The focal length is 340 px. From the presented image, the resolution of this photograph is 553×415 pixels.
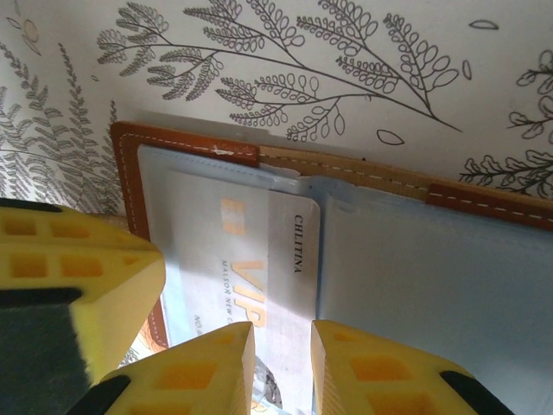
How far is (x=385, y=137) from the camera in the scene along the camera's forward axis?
0.08 m

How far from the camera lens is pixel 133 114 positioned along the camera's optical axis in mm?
115

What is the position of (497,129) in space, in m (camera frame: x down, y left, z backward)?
(-0.016, -0.045, -0.069)

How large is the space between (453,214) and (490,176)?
0.036ft

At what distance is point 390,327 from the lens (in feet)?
0.30

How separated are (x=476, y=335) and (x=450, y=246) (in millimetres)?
24

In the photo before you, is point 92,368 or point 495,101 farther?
point 92,368

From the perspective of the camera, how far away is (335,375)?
0.06 m

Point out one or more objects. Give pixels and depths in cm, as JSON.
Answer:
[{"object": "pale credit card", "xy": [260, 251], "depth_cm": 10.3}]

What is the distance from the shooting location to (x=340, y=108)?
0.08 m

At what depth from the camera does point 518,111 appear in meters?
0.07

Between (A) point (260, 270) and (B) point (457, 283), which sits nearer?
(B) point (457, 283)

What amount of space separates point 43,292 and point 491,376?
0.361 feet

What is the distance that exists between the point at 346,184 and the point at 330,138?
0.041 feet

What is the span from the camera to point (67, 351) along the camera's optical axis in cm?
8.2

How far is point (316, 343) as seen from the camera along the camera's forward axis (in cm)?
8.2

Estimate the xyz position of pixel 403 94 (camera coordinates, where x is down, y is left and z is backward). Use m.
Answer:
(-0.025, -0.028, -0.074)

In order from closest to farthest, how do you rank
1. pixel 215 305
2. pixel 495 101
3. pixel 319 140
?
pixel 495 101
pixel 319 140
pixel 215 305
